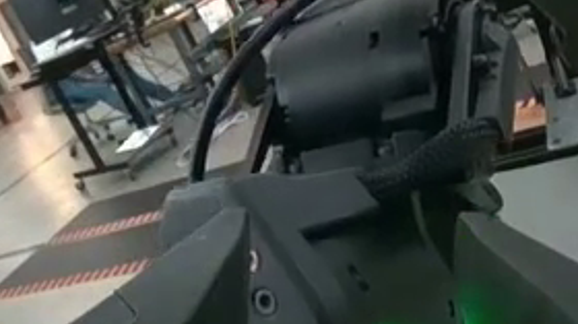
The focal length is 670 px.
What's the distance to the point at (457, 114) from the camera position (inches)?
Approximately 7.3 in.
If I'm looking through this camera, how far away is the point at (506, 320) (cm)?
Approximately 8.6 cm.
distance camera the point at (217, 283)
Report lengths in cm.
Approximately 8.1 cm.
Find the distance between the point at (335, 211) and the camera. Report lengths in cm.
Approximately 16.0 cm.
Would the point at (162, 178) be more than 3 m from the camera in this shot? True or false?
True.
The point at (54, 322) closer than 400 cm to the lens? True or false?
True.
